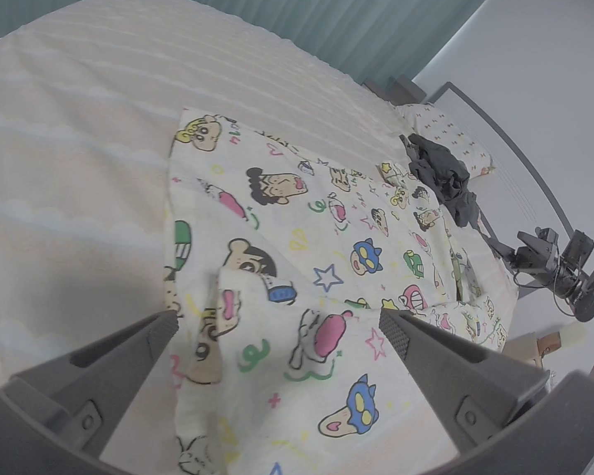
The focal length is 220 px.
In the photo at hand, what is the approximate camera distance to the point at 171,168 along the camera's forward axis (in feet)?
0.501

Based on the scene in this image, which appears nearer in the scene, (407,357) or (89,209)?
(407,357)

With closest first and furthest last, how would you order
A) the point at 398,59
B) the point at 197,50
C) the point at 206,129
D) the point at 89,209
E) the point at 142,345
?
the point at 142,345 → the point at 89,209 → the point at 206,129 → the point at 197,50 → the point at 398,59

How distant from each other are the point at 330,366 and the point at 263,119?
0.985 ft

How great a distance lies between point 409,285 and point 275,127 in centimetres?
27.8

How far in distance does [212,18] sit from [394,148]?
0.758 metres

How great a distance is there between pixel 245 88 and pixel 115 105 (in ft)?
0.713

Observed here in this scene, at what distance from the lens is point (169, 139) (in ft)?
0.557

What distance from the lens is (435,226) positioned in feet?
1.272

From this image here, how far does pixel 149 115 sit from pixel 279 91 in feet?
0.926

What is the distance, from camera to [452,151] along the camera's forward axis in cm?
106.4

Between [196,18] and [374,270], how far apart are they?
78.9cm

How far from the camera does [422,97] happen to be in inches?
52.77

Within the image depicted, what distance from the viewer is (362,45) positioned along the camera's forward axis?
1.114 metres

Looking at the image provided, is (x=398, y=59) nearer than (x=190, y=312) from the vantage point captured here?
No

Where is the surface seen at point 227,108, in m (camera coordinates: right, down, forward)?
(-0.090, -0.170, 0.244)

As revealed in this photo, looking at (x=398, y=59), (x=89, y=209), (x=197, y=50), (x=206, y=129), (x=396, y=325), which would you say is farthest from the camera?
(x=398, y=59)

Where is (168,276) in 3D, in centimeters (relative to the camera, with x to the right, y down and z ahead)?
(-8.0, 2.7, 12.2)

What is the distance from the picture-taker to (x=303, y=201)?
0.709 ft

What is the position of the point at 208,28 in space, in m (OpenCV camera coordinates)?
(-0.230, -0.556, 0.383)

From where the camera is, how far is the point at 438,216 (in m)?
0.394

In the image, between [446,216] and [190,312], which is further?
[446,216]

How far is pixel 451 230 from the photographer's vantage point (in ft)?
1.728
